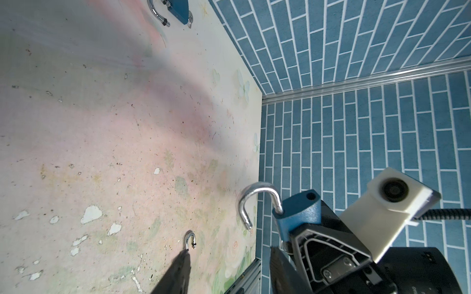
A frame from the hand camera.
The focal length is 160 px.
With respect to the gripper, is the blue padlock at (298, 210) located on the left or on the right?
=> right
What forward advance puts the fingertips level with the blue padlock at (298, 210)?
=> 31mm
